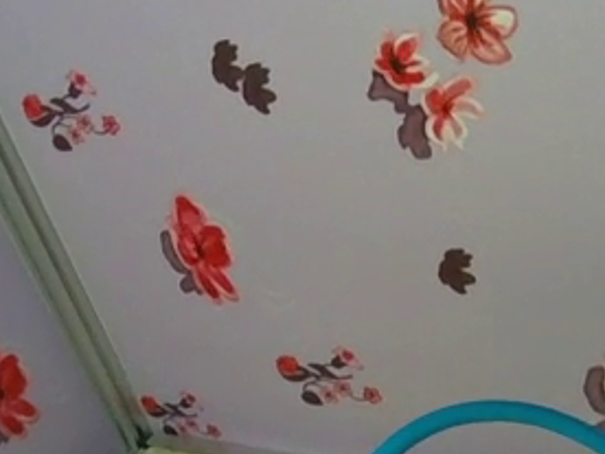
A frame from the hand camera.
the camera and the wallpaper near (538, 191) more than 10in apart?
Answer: yes
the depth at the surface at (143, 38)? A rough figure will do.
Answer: 74cm or so.
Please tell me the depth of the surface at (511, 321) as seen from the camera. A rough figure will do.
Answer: Somewhere near 68cm.
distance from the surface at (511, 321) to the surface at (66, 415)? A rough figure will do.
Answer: roughly 54cm
